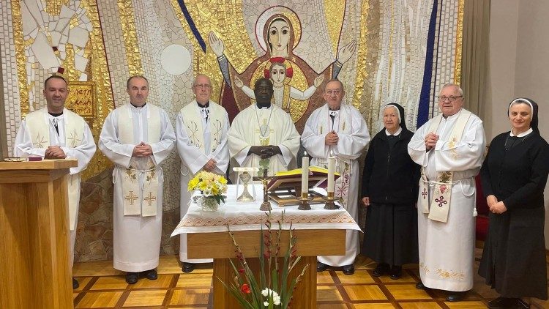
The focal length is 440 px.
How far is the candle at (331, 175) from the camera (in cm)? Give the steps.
Edges: (331, 156), (330, 193)
Physical size ≈ 26.2 cm
Size in pixels = sqrt((331 - 330)^2 + (193 - 156)^2) = 37 px
Distance = focal length * physical size / size in pixels = 440 * 26.2 / 37 = 311.6 cm
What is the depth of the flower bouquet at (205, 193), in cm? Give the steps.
Edges: (207, 171), (207, 211)
Physical size ≈ 27.9 cm
Size in pixels = 211 - 171 = 40 px
Distance = focal length * physical size / size in pixels = 440 * 27.9 / 40 = 306.9 cm
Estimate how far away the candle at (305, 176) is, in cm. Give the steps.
Edges: (305, 156), (304, 193)
Physical size ≈ 25.9 cm
Size in pixels = sqrt((305 - 304)^2 + (193 - 156)^2) = 37 px
Distance = focal length * physical size / size in pixels = 440 * 25.9 / 37 = 308.0 cm
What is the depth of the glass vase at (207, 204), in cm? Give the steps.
Edges: (197, 204), (219, 204)
Physical size ≈ 15.0 cm
Size in pixels = 219 - 197 = 22 px
Distance = focal length * physical size / size in pixels = 440 * 15.0 / 22 = 300.0 cm
